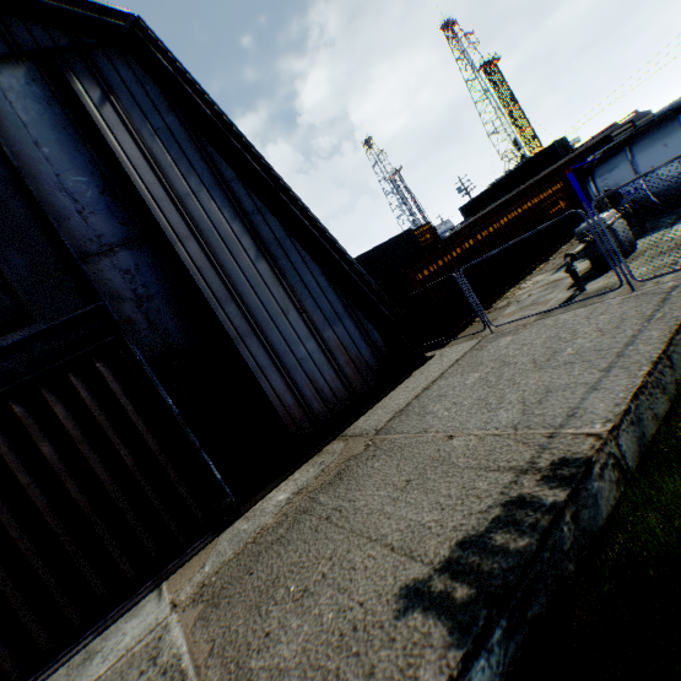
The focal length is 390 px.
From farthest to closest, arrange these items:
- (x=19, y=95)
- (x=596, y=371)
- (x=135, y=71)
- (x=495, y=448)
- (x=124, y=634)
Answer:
1. (x=135, y=71)
2. (x=19, y=95)
3. (x=124, y=634)
4. (x=596, y=371)
5. (x=495, y=448)

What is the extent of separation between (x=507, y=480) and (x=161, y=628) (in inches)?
202

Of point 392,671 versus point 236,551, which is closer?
point 392,671

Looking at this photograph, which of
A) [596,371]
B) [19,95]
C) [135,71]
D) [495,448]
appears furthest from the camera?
[135,71]

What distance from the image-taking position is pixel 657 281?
8580 millimetres

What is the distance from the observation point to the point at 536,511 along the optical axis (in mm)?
3626

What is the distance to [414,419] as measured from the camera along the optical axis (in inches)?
295

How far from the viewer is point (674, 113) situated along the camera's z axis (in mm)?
13109

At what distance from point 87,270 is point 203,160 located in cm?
390

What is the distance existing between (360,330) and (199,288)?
426 cm

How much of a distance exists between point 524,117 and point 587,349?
78.7m

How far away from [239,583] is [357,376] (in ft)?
18.9

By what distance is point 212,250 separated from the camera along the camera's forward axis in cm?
912

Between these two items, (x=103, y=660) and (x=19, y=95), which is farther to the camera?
(x=19, y=95)

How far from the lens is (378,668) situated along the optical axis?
299cm

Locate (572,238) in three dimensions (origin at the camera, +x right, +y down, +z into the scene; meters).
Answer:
(10.98, -4.83, 19.21)

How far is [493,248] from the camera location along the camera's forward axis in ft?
53.7

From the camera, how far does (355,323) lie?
34.7 ft

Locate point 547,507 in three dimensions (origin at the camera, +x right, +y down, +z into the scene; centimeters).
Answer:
(186, 150, 360)

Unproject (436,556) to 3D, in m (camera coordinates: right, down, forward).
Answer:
(0.91, 2.07, 3.78)

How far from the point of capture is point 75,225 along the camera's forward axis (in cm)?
782

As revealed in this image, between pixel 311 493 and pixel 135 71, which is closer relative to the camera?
pixel 311 493

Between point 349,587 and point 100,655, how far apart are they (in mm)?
4511
